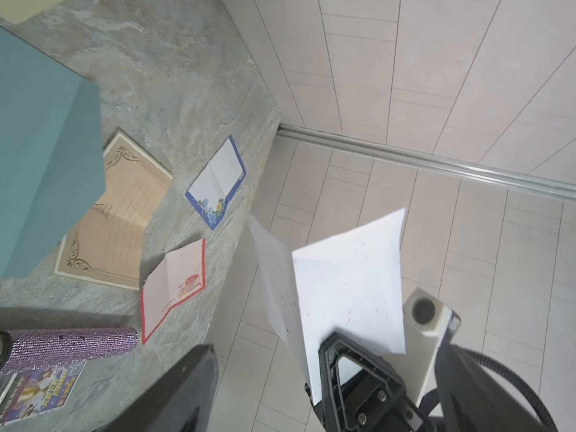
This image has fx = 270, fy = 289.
Compared with the left side of the image, does the right side show less or more of the paper at <102, 245>? less
If this photo were cropped to just its right half, would most of the microphone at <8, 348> survive the crop? no
Suppose the microphone gets bumped leftward in the photo. Does that move it toward the centre? no
